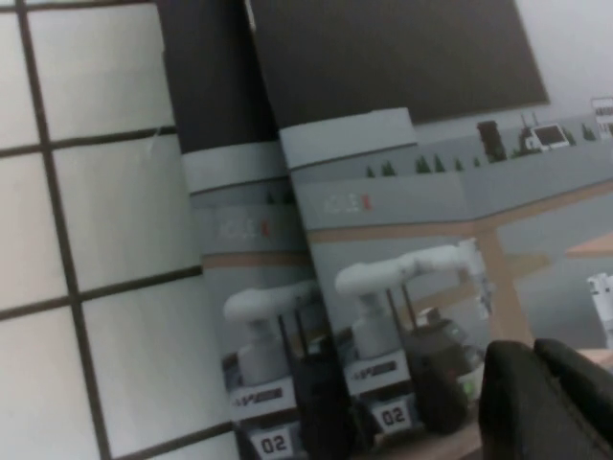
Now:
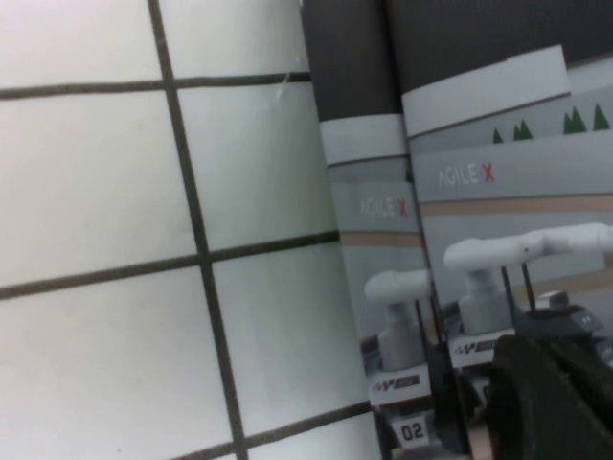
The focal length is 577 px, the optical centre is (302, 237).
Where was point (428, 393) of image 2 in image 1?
[293, 405]
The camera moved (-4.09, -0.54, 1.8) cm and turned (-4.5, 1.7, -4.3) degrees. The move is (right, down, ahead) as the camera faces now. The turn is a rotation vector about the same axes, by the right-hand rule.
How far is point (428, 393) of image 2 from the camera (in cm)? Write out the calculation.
Same point in image 1: (293, 405)
Lens distortion: small
Corrected for the turn = (293, 405) rotated by (4.5, -1.7, 4.3) degrees = (266, 355)
Disparity in x = 266 - 428 = -162 px
Pixels from centre = 266 - 302 = -36 px
Depth = (focal length × move right - pixels from centre × move ahead) / disparity = (577 × (-4.09) - (-36) × 1.8) / (-162) = (-2359.93 - (-64.8)) / (-162) = -2295.13 / (-162) = 14.2 cm
